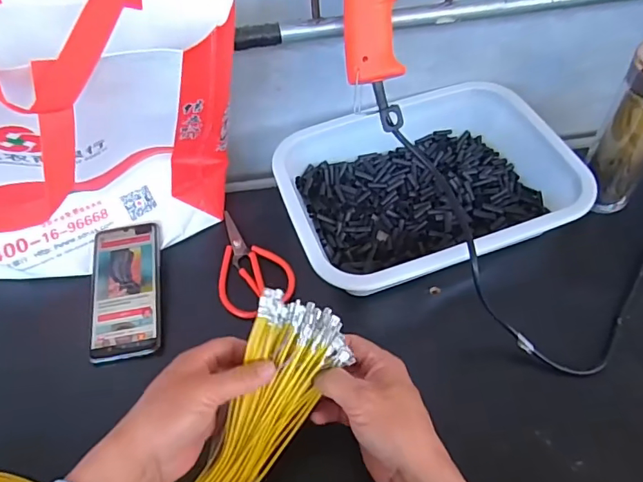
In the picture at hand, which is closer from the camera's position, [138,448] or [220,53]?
[138,448]

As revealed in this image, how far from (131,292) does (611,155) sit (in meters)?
0.569

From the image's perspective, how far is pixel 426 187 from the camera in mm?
613

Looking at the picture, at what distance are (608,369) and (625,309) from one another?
0.257ft

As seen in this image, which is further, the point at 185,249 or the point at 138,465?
the point at 185,249

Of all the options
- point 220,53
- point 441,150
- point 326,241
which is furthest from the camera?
point 441,150

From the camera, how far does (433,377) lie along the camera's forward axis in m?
0.520

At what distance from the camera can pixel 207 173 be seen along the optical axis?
2.123 feet

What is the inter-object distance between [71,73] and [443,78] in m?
0.460

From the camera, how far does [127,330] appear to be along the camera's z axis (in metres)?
0.544

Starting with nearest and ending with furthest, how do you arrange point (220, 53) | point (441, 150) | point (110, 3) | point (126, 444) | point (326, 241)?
1. point (126, 444)
2. point (110, 3)
3. point (220, 53)
4. point (326, 241)
5. point (441, 150)

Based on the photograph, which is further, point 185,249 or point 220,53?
point 185,249

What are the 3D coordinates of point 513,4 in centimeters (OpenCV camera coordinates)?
(19.1, -23.5, 49.0)

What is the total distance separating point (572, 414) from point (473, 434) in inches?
3.71

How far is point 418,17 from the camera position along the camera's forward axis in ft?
1.628

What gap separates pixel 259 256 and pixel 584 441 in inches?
15.24

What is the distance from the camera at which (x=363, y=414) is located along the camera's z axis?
1.239 ft

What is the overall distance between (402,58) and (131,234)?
399 millimetres

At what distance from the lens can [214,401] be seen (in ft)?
1.242

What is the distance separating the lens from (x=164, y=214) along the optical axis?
24.84 inches

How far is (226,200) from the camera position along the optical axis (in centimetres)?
66.1

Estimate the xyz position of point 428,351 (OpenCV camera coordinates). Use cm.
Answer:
(11.5, 11.8, 52.7)

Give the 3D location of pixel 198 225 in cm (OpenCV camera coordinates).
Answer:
(-15.7, -2.0, 62.7)
